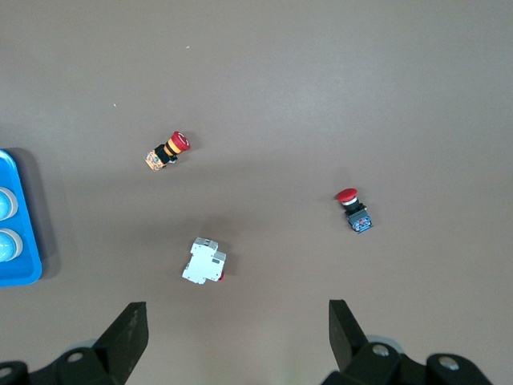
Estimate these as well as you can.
Which way should the end effector shift to line up with the white breaker, left or right? Answer: left
